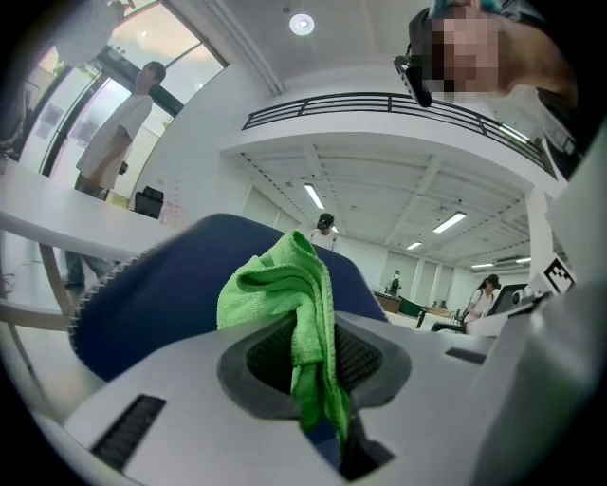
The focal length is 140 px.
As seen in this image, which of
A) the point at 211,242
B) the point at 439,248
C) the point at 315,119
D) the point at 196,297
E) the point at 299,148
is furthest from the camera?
the point at 439,248

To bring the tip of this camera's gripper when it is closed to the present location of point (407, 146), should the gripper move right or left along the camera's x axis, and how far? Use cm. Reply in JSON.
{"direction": "right", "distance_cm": 121.5}

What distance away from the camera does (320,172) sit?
273.0 centimetres

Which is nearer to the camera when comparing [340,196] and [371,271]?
[340,196]

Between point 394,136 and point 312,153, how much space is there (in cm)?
138.4

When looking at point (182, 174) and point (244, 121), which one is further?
point (244, 121)

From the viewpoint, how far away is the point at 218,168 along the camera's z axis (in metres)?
2.701

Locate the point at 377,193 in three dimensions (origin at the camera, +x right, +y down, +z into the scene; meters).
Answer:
(1.628, -1.128, 2.955)

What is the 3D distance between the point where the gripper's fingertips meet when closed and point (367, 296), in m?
0.167

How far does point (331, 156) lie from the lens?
2.326m

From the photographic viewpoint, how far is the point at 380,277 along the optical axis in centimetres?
542.5

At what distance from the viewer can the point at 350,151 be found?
2070 millimetres

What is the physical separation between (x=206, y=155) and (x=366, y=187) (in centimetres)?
350.9

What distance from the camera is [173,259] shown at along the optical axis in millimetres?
124

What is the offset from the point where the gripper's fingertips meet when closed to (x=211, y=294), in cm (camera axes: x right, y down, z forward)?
(-10.7, 0.1, 2.1)

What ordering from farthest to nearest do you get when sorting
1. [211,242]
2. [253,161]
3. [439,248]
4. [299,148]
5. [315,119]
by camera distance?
[439,248] → [253,161] → [299,148] → [315,119] → [211,242]

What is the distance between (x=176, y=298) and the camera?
11.1cm

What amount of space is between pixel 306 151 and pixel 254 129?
1238 mm

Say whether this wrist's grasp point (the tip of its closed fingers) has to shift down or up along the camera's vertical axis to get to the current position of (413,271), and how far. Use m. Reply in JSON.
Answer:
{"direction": "down", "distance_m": 1.105}

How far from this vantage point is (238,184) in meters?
3.302

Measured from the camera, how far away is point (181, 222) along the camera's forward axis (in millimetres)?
2312

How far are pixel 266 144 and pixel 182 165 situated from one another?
5.514ft

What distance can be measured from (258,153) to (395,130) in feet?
8.928

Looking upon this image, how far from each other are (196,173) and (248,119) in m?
1.946

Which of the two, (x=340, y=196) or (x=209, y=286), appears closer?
(x=209, y=286)

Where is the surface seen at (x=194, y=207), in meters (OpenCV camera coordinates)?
(-2.294, -0.735, 2.488)

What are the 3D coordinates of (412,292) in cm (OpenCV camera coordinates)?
(434.1, 204.8, 492.0)
